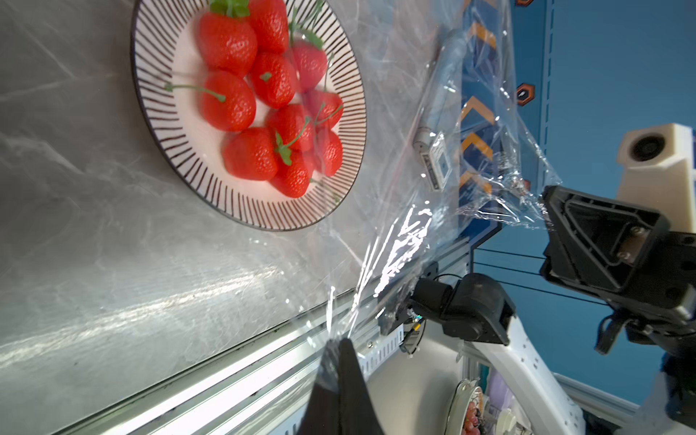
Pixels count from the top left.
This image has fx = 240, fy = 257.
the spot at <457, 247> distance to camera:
599 millimeters
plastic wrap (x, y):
<411, 233>
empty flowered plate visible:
no
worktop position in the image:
<76, 189>
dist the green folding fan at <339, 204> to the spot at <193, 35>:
no green folding fan in view
